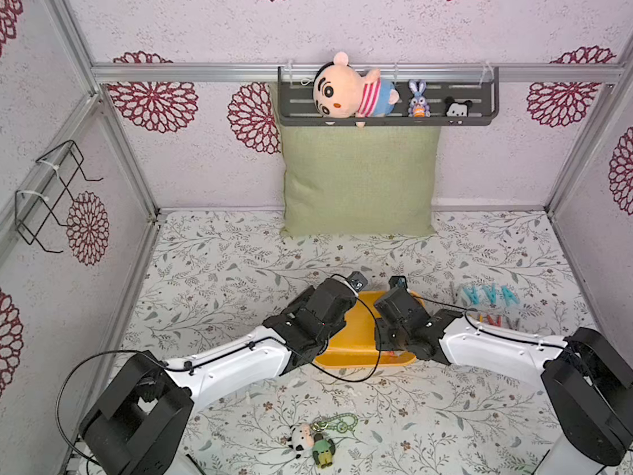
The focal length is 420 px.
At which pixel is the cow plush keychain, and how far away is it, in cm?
(300, 439), 81.5 cm
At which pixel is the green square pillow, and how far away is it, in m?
(342, 180), 1.031 m
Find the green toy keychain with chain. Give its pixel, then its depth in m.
(324, 448), 0.808 m
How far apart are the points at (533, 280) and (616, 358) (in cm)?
62.0
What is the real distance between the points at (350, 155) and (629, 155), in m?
0.646
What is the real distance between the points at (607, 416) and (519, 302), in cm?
60.1
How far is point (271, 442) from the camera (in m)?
0.834
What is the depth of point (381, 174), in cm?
101.4
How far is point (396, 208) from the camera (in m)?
1.078
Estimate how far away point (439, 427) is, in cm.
85.4
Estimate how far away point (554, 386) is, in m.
0.478
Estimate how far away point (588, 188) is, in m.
1.139
